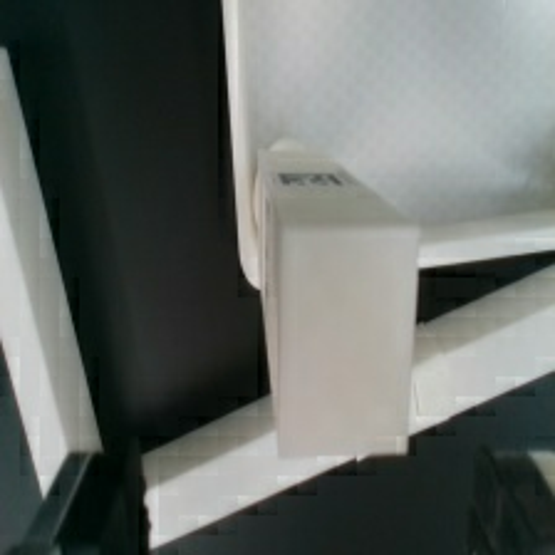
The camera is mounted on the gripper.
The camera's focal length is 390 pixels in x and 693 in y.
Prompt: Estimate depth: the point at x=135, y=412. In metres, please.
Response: 0.247 m

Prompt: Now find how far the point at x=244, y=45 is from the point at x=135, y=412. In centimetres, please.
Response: 14.3 cm

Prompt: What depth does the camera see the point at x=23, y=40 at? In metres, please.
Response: 0.217 m

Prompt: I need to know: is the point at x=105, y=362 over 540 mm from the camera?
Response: No

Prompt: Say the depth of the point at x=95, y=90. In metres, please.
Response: 0.220 m

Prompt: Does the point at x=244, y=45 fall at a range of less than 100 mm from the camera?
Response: No

